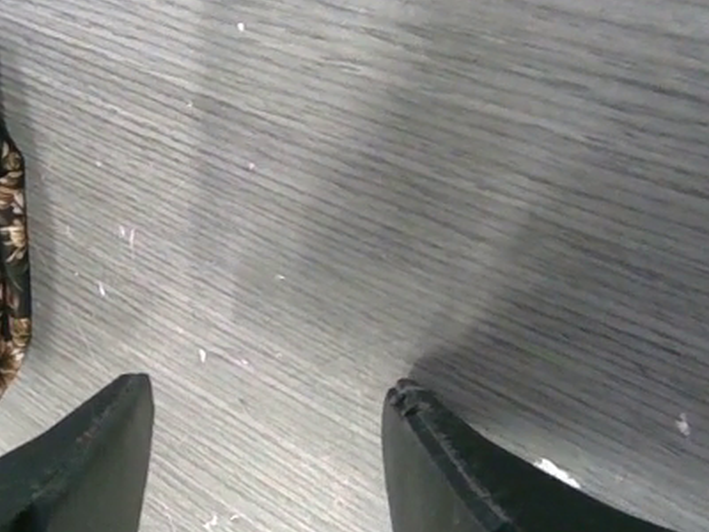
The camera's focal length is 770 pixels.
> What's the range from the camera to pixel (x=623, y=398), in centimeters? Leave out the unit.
12.5
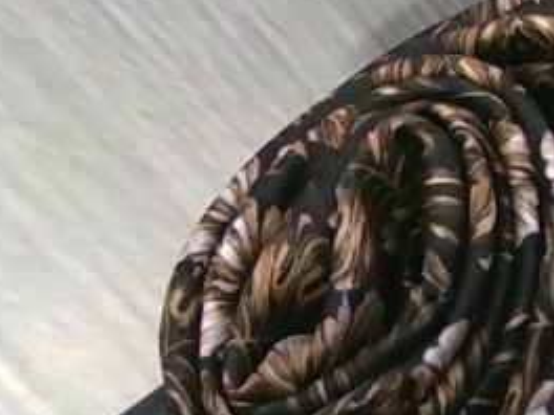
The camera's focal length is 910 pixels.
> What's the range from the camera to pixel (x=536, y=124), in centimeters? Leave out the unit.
10.9
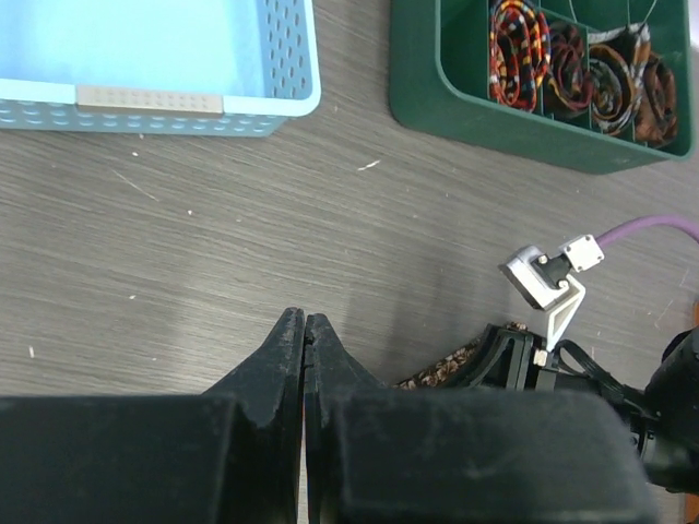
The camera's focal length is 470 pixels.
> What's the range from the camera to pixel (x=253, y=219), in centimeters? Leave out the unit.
35.7
